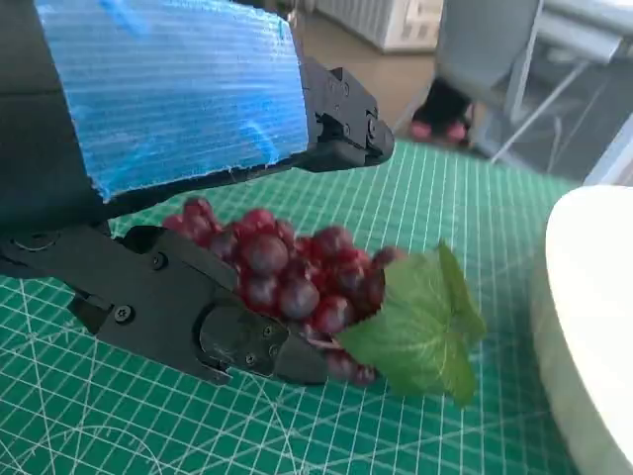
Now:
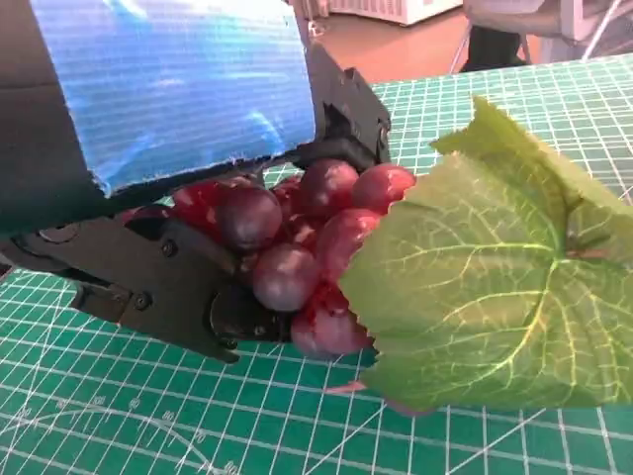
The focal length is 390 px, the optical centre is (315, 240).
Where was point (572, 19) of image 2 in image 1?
[513, 103]
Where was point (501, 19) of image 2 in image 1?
[462, 81]
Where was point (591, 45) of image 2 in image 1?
[520, 130]
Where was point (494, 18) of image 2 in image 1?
[456, 78]
